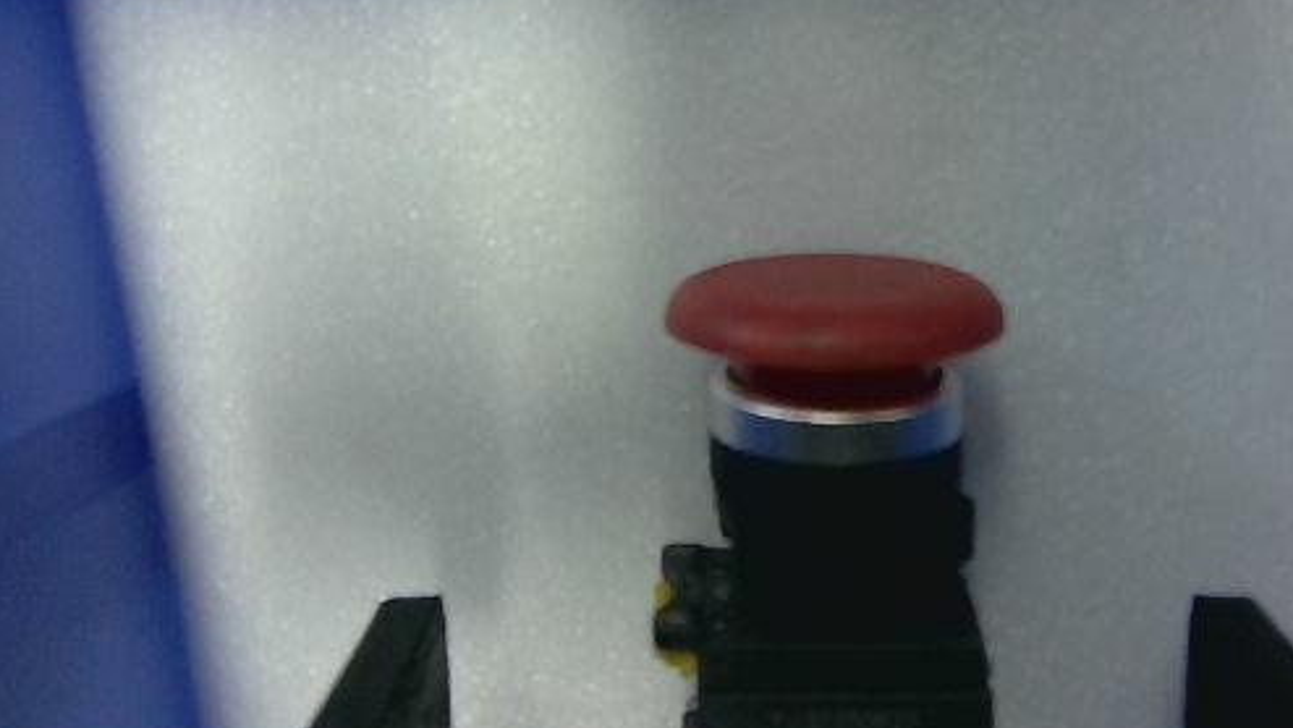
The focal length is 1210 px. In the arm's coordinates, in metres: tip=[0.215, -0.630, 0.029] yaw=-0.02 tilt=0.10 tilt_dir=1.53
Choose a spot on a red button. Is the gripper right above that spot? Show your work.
Red button: at (817, 331)
Where the gripper would land: (828, 621)
Gap right in the image ≈ -0.003 m
Gap up in the image ≈ 0.043 m
Image right, in the arm's axes = (cos(yaw), sin(yaw)) = (cos(-0.02), sin(-0.02)) = (1.000, -0.020)
Image up, in the arm's axes = (-sin(yaw), cos(yaw)) = (0.020, 1.000)
Move = gap right * image right + gap up * image up = -0.003 * (1.000, -0.020) + 0.043 * (0.020, 1.000) = (-0.002, 0.043) m
Goal = tip + move = (0.215, -0.630) + (-0.002, 0.043) = (0.213, -0.587) m
Length of the move = sqrt((-0.002)^2 + 0.043^2) = 0.043 m
Lined up (within 0.02 m)? 0.043 >= 0.02, so no
